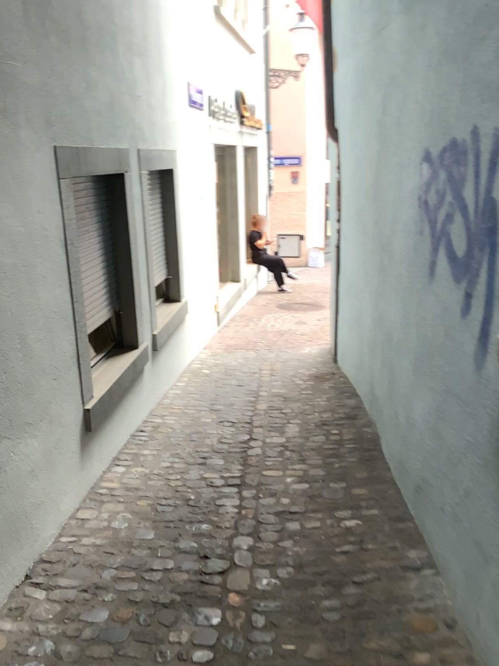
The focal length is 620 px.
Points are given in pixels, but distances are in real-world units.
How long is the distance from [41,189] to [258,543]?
1854mm

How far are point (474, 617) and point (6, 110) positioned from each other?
8.34 ft

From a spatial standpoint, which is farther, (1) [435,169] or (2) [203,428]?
(2) [203,428]

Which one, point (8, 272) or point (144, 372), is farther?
point (144, 372)

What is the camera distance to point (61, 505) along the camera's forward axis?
2.97 meters

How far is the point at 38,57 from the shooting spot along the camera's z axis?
2728 mm

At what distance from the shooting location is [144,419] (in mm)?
4442

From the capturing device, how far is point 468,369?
7.51 feet

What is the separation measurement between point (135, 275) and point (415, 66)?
88.6 inches

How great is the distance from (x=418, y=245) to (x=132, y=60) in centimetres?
241

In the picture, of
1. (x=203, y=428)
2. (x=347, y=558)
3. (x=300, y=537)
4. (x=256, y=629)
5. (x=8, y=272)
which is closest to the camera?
(x=256, y=629)

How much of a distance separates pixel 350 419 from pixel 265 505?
4.57 ft

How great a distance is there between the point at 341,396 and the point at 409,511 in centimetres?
195

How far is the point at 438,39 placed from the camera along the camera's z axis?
247cm

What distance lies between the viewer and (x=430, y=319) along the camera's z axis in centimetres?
281

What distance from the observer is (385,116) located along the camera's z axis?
3570mm

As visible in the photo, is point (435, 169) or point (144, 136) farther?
point (144, 136)

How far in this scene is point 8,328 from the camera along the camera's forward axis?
2465 millimetres

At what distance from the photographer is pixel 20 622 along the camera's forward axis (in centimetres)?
232

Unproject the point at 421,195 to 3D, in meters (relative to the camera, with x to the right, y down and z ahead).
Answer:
(0.79, -0.63, 2.86)

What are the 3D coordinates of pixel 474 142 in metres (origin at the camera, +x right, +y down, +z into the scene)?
(0.77, -0.65, 2.13)

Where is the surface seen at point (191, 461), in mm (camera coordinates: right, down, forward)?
(-350, 773, 3775)

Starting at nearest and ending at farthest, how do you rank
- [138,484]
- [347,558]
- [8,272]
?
[8,272] < [347,558] < [138,484]
